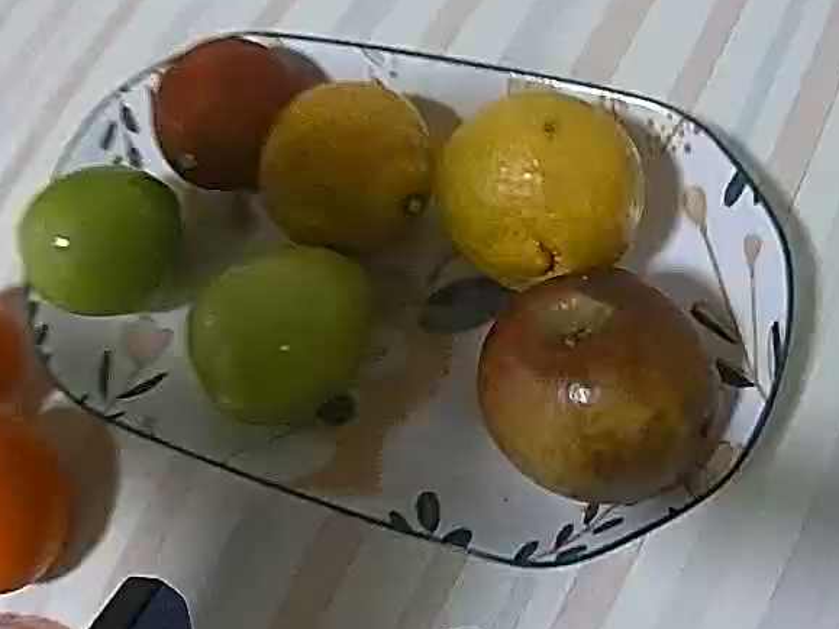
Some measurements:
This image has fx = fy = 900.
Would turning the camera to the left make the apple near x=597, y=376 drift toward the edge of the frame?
yes
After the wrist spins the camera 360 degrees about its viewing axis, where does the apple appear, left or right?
right
